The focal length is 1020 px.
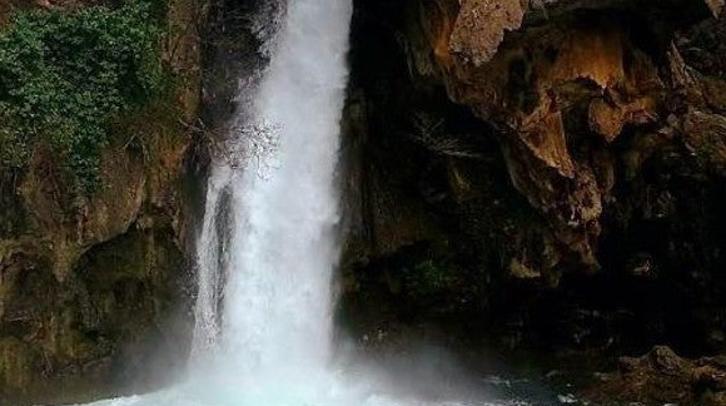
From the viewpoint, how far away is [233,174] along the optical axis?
848 inches

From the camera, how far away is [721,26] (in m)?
25.1

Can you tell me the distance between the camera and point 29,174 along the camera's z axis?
55.8ft

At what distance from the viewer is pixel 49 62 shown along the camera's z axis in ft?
57.6

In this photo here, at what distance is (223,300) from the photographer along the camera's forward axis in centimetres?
2099

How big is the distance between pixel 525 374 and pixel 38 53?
13.3m

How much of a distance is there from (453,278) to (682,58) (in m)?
7.61

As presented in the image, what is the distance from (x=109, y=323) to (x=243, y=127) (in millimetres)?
5375

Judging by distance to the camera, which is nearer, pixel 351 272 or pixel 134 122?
pixel 134 122

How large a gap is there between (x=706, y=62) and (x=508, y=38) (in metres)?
7.87

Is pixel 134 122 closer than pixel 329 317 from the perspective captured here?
Yes

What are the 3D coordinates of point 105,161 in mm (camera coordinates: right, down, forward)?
(-4594, -744, 18180)

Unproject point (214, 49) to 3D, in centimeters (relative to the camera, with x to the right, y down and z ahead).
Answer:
(-326, -336, 2245)

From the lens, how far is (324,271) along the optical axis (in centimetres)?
2227

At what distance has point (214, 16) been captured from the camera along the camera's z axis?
22424 mm

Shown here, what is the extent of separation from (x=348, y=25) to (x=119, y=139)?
22.9ft

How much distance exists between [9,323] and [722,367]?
1408 centimetres

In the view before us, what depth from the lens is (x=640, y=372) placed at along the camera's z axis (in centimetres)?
2156

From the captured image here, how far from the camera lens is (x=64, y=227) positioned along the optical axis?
17.6 m

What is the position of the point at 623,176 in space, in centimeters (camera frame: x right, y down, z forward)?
(570, -58, 2248)
